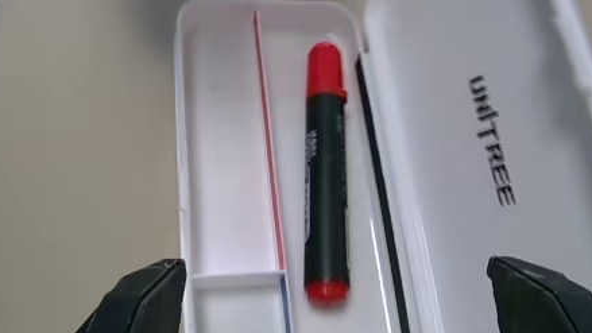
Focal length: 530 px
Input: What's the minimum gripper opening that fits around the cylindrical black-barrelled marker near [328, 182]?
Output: 1.7cm
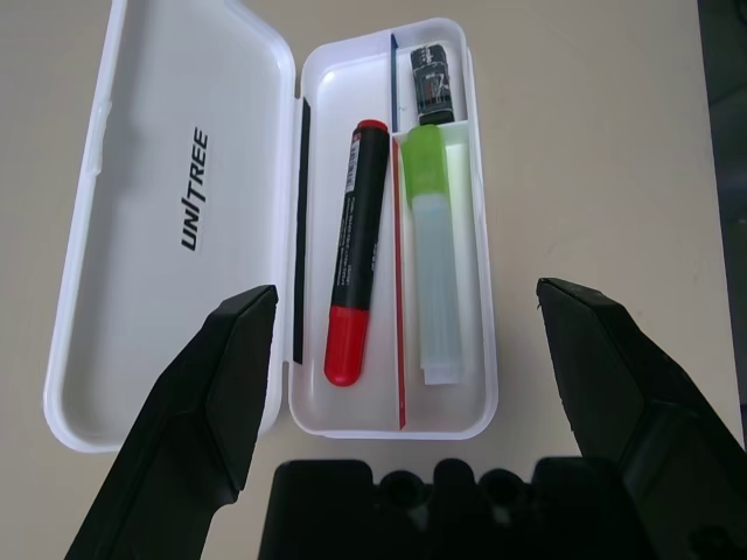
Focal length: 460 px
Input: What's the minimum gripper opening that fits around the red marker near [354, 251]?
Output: 1.7cm
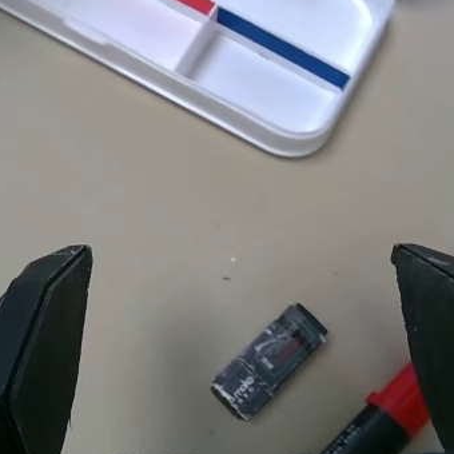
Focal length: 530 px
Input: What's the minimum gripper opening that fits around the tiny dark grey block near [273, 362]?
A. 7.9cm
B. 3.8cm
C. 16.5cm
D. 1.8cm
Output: D.
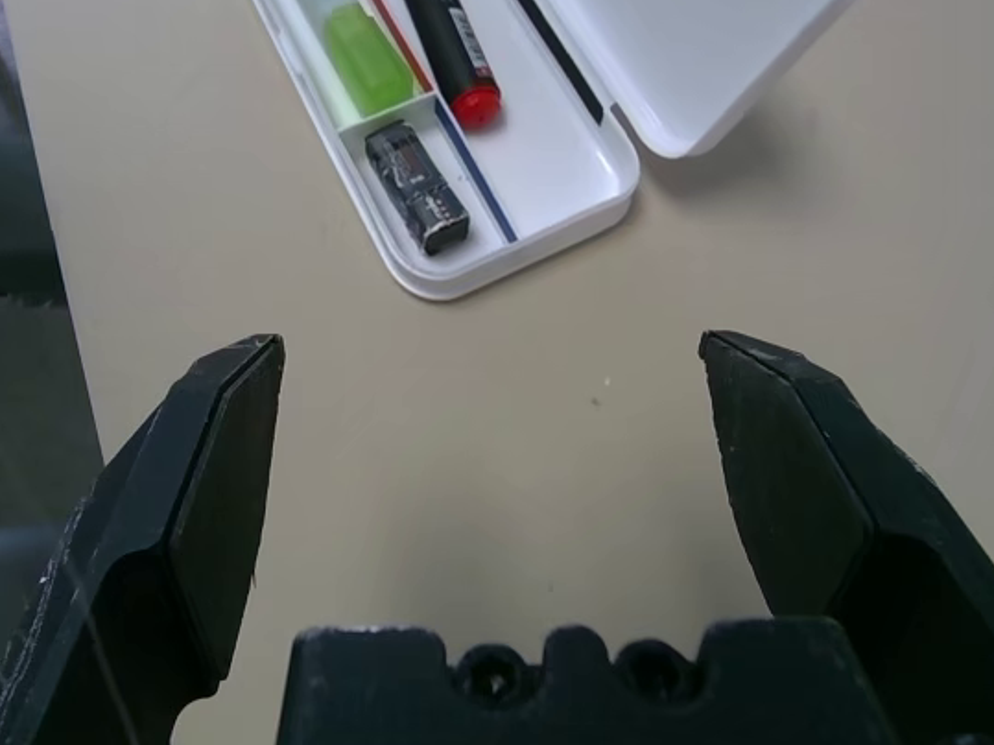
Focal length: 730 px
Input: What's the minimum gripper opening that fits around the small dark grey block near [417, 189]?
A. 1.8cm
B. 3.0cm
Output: A.
